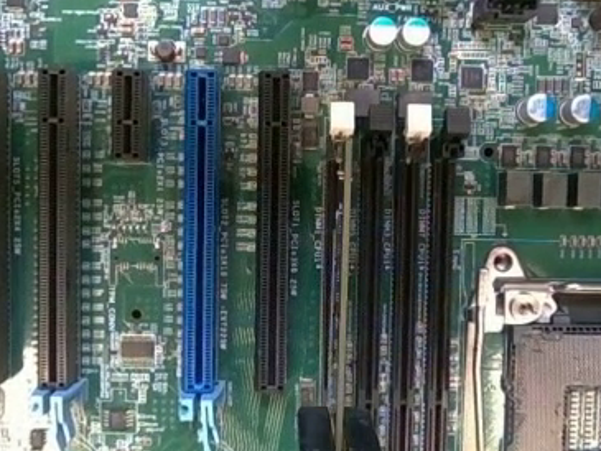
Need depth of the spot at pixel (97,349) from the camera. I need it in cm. 19.0 centimetres from the camera.
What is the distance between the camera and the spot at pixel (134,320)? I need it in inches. 7.5 inches, roughly.
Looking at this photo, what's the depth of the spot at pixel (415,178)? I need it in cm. Roughly 18.8 centimetres.
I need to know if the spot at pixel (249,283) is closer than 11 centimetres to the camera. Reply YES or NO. NO
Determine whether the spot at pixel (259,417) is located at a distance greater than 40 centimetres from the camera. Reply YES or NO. NO
